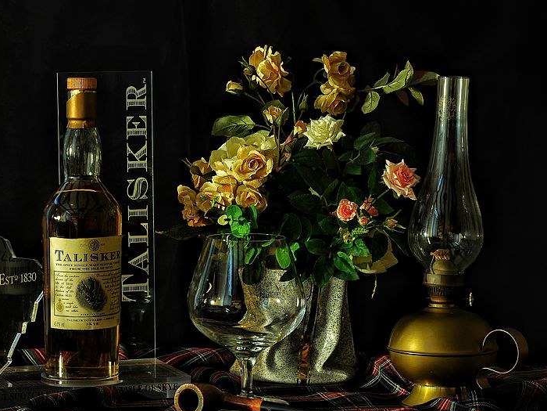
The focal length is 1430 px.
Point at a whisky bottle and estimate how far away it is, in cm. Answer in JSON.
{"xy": [82, 256], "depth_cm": 135.0}
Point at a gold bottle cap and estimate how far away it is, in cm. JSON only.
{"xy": [81, 102], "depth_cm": 136.1}
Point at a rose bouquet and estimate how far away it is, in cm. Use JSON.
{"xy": [309, 168], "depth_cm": 140.4}
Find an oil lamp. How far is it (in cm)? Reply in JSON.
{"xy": [444, 260], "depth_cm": 137.1}
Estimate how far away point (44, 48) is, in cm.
154.8
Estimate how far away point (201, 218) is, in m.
1.450
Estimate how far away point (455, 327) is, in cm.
134.1
